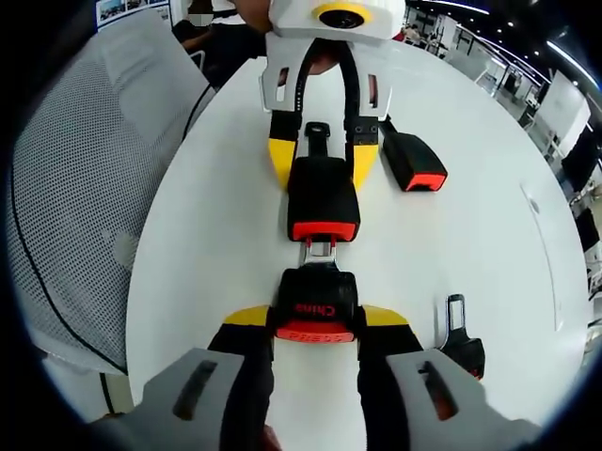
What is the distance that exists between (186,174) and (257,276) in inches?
5.48

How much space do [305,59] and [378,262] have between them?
0.527 ft

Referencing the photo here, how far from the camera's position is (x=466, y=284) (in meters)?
0.133

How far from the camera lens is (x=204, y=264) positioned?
0.136m

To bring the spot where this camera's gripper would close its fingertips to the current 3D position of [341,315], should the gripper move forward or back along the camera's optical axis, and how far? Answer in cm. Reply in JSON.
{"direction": "back", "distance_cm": 2.0}

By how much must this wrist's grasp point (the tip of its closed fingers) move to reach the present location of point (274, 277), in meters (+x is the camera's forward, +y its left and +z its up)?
(0.009, 0.028, 0.025)

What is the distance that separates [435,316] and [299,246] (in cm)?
12.2

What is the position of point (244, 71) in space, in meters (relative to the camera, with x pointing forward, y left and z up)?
(0.332, 0.143, 0.343)

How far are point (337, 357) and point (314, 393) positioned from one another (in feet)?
0.100

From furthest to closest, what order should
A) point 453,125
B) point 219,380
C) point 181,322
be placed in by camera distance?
point 453,125 > point 181,322 > point 219,380

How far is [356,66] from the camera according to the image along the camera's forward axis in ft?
0.349

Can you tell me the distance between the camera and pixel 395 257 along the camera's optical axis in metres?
0.145

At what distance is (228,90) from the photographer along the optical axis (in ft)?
0.932

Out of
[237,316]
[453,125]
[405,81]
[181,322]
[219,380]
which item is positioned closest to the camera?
[219,380]

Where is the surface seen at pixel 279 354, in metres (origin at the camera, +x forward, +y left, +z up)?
(0.109, 0.018, -0.084)

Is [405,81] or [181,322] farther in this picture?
[405,81]

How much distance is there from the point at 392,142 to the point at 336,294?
160 millimetres

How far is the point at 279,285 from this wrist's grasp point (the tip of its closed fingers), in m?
0.032

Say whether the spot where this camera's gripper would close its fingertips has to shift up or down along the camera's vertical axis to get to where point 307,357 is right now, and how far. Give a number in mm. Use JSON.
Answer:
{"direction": "down", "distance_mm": 24}

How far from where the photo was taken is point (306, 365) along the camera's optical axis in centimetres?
10.5

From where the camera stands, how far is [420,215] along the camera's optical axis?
16.6cm

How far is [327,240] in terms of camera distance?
0.457 ft

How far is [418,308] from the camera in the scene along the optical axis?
12.5 centimetres

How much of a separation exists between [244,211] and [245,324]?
3.90 inches

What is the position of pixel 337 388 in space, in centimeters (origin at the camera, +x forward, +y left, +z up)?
(9.7, -1.9, -10.8)

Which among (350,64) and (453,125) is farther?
(453,125)

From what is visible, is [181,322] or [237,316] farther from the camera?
[181,322]
